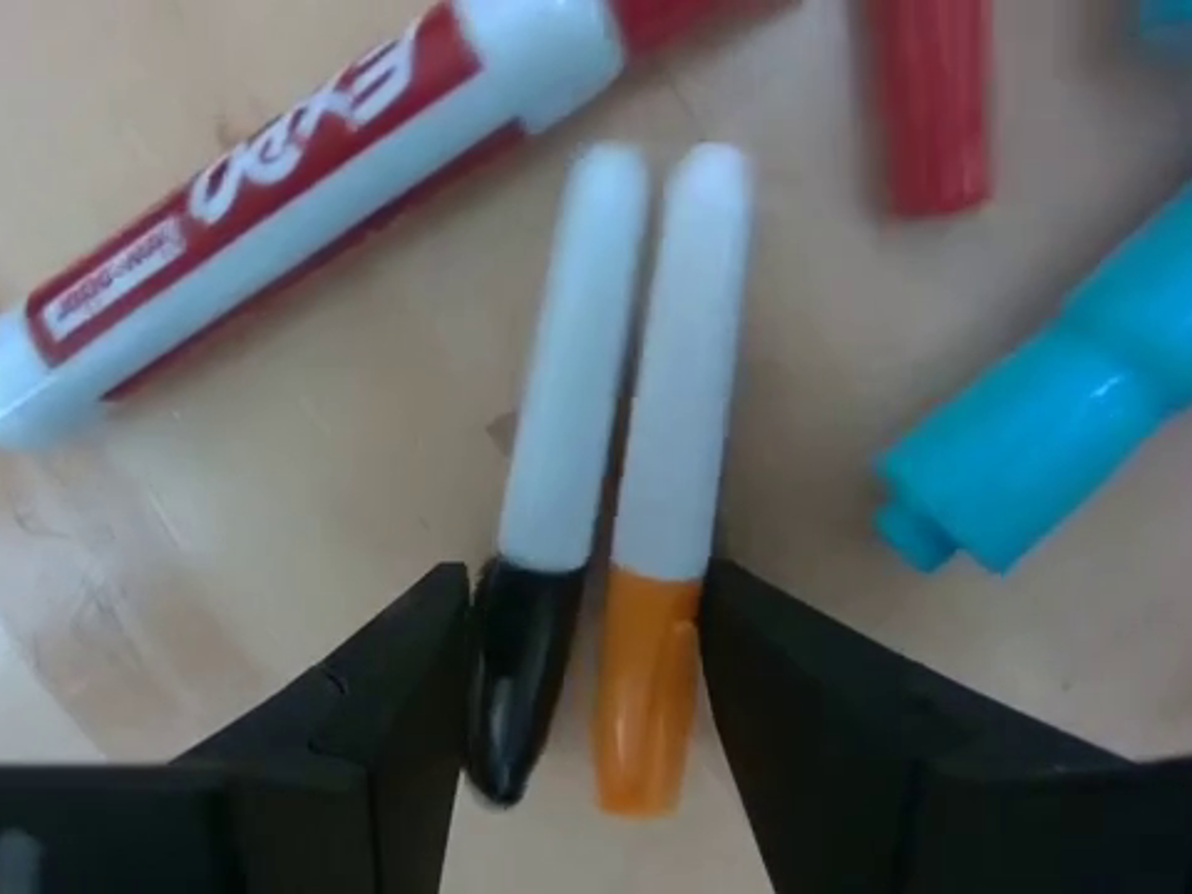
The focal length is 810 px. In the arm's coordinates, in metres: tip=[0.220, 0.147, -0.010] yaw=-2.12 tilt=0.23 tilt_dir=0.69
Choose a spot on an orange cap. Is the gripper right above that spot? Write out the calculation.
Orange cap: at (646, 696)
Where the gripper would land: (583, 587)
Gap right in the picture ≈ 0.009 m
Gap up in the picture ≈ -0.007 m
Picture right, in the arm's axes = (cos(yaw), sin(yaw)) = (cos(-2.12), sin(-2.12)) = (-0.522, -0.853)
Picture up, in the arm's axes = (-sin(yaw), cos(yaw)) = (0.853, -0.522)
Move = gap right · picture right + gap up · picture up = 0.009 · (-0.522, -0.853) + (-0.007) · (0.853, -0.522) = (-0.011, -0.004) m
New position = tip + move = (0.220, 0.147) + (-0.011, -0.004) = (0.209, 0.143) m
Distance to move = √((-0.011)² + (-0.004)²) = 0.012 m
Lined up (within 0.02 m)? 0.012 < 0.02, so yes
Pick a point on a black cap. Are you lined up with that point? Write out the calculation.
Black cap: at (510, 691)
Where the gripper would land: (583, 587)
Gap right in the picture ≈ -0.007 m
Gap up in the picture ≈ -0.008 m
Picture right, in the arm's axes = (cos(yaw), sin(yaw)) = (cos(-2.12), sin(-2.12)) = (-0.522, -0.853)
Picture up, in the arm's axes = (-sin(yaw), cos(yaw)) = (0.853, -0.522)
Move = gap right · picture right + gap up · picture up = -0.007 · (-0.522, -0.853) + (-0.008) · (0.853, -0.522) = (-0.003, 0.010) m
New position = tip + move = (0.220, 0.147) + (-0.003, 0.010) = (0.217, 0.157) m
Distance to move = √((-0.003)² + 0.010²) = 0.010 m
Lined up (within 0.02 m)? 0.010 < 0.02, so yes
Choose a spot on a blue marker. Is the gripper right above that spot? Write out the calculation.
Blue marker: at (1113, 336)
Where the gripper would land: (583, 587)
Gap right in the picture ≈ 0.053 m
Gap up in the picture ≈ 0.038 m
Picture right, in the arm's axes = (cos(yaw), sin(yaw)) = (cos(-2.12), sin(-2.12)) = (-0.522, -0.853)
Picture up, in the arm's axes = (-sin(yaw), cos(yaw)) = (0.853, -0.522)
Move = gap right · picture right + gap up · picture up = 0.053 · (-0.522, -0.853) + 0.038 · (0.853, -0.522) = (0.005, -0.065) m
New position = tip + move = (0.220, 0.147) + (0.005, -0.065) = (0.225, 0.082) m
Distance to move = √(0.005² + (-0.065)²) = 0.065 m
Lined up (within 0.02 m)? 0.065 ≥ 0.02, so no
